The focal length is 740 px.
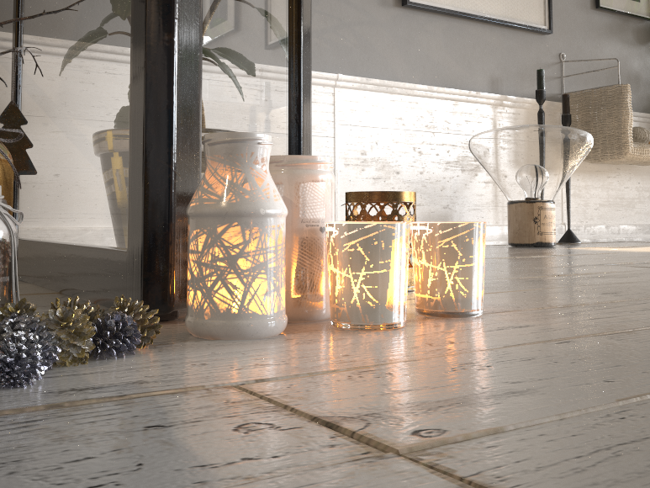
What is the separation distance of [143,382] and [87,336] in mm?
77

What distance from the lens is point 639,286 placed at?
1.15m

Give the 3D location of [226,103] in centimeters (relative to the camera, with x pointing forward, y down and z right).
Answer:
(91, -17, -12)

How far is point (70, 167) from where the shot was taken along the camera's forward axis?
102 centimetres

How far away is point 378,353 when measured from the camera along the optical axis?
22.9 inches

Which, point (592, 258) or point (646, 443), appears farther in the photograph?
point (592, 258)

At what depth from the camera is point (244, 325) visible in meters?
0.63

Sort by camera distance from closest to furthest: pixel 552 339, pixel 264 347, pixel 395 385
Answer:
1. pixel 395 385
2. pixel 264 347
3. pixel 552 339

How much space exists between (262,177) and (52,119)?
59cm

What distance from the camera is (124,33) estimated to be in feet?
2.74

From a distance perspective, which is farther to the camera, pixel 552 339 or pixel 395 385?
pixel 552 339

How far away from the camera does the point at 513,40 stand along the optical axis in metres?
3.03

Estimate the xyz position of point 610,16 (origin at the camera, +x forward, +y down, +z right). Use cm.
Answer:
(340, -105, 132)

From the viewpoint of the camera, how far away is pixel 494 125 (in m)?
2.98

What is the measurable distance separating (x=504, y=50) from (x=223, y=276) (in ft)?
8.67

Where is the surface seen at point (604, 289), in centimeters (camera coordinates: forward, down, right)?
(110, 6, 40)

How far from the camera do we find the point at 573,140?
2.52m

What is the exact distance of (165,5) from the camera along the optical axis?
2.33 feet

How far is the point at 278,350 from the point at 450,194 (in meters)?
2.33

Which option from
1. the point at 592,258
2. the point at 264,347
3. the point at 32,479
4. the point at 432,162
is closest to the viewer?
the point at 32,479

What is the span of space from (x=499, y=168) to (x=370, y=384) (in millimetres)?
2269

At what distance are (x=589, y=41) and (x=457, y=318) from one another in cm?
292

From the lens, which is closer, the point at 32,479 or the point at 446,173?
the point at 32,479
